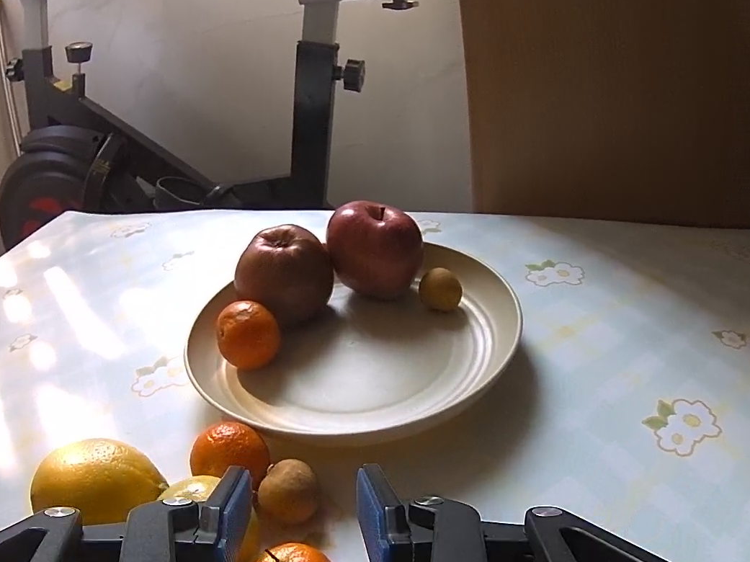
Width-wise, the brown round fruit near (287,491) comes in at three centimetres.
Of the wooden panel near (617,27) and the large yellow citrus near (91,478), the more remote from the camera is the wooden panel.
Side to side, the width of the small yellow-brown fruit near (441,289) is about three centimetres.
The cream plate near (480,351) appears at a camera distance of twenty-nine centimetres.
